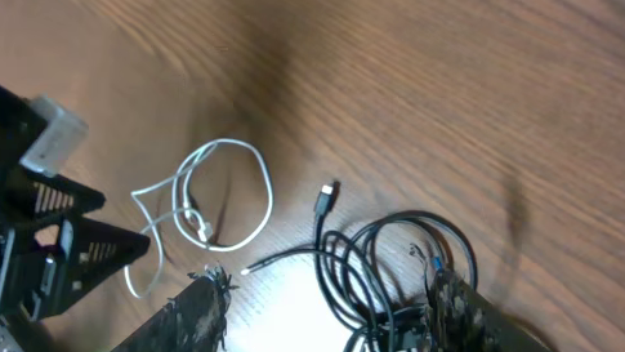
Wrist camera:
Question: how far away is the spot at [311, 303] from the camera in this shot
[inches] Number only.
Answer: 15.4

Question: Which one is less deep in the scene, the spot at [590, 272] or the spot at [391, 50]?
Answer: spot at [590, 272]

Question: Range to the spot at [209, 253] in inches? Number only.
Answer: 17.3

